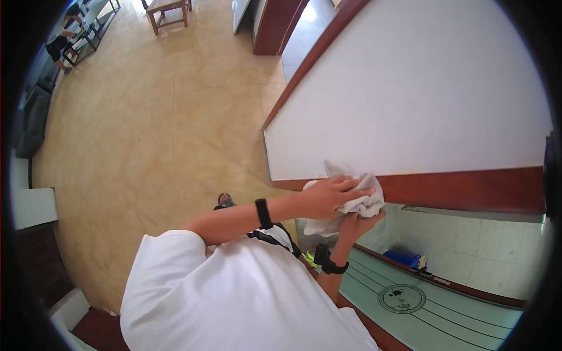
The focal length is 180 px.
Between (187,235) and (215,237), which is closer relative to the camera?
(187,235)

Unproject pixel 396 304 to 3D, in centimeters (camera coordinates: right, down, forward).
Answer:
(54.9, 61.9, 57.8)

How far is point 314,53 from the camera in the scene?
0.487 m

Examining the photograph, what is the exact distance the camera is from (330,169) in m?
0.490

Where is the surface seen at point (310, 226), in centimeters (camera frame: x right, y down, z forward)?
(7.7, 14.4, 51.3)

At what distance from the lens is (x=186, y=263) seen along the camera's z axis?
0.227 metres

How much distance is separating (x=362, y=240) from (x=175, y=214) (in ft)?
5.764

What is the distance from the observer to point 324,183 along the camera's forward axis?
39.2 centimetres

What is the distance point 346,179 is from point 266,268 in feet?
0.818

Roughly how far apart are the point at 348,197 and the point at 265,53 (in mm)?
1569

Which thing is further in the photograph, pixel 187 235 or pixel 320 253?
pixel 320 253

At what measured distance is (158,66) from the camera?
1117mm

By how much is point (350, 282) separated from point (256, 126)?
4.386ft

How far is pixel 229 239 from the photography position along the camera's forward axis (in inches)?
14.08

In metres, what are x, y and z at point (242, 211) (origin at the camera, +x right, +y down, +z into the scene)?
(-0.082, 0.067, 0.348)

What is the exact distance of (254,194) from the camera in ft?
4.459

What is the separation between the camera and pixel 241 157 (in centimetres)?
139.2

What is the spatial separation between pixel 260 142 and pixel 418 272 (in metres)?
1.476

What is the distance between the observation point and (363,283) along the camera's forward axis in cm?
83.5

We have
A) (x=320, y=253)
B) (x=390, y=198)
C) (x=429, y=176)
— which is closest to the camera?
(x=429, y=176)

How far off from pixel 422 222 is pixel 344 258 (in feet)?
6.686

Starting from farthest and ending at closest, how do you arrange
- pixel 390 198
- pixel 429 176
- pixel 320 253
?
pixel 320 253 → pixel 390 198 → pixel 429 176
